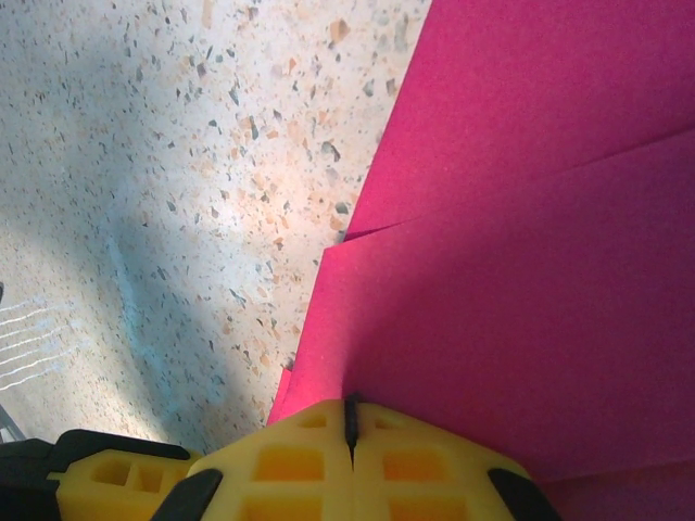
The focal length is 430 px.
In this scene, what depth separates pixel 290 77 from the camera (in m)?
0.079

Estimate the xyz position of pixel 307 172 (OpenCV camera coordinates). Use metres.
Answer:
(-0.008, -0.018, 0.083)

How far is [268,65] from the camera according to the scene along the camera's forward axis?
81 millimetres

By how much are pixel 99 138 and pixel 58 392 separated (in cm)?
23.2

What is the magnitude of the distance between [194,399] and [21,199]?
158mm

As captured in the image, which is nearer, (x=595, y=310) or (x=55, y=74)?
(x=595, y=310)

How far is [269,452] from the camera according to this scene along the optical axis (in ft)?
0.229

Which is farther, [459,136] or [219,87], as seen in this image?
[219,87]

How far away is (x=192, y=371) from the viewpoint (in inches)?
5.56

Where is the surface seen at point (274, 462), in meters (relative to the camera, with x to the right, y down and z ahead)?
(-0.012, 0.033, 0.070)

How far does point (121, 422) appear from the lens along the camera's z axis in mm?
212

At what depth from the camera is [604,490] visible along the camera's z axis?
61 millimetres

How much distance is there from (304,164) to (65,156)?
12.9 centimetres

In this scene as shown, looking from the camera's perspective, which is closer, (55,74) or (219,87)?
(219,87)

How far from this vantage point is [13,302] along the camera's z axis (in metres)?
0.303

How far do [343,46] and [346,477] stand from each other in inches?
2.65

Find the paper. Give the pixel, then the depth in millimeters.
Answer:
[521, 271], 61 millimeters

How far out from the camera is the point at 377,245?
0.075 meters
